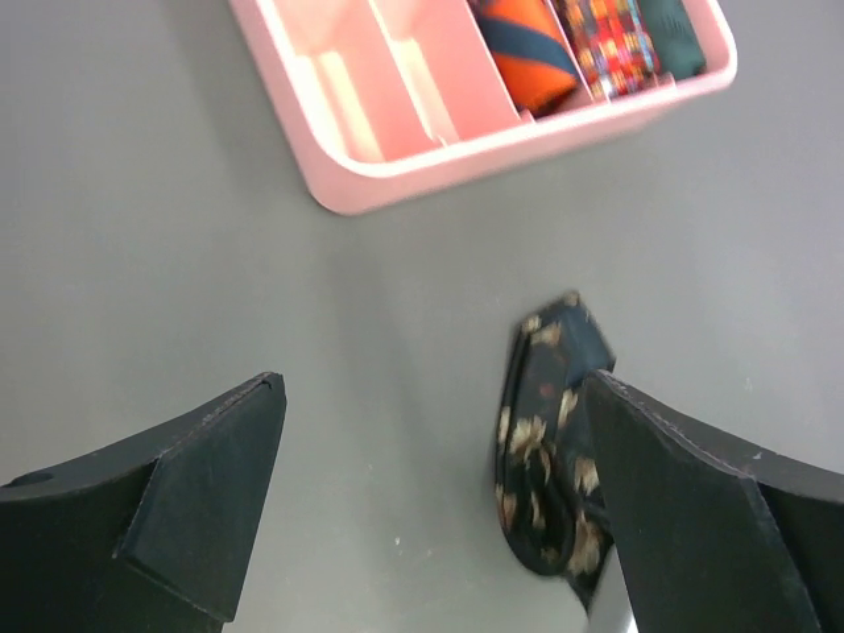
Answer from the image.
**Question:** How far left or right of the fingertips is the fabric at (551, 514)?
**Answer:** Right: 7.1 centimeters.

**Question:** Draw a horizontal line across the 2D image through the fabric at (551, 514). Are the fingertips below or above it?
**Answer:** Above.

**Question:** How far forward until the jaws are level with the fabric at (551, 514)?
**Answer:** About 2.4 centimeters.

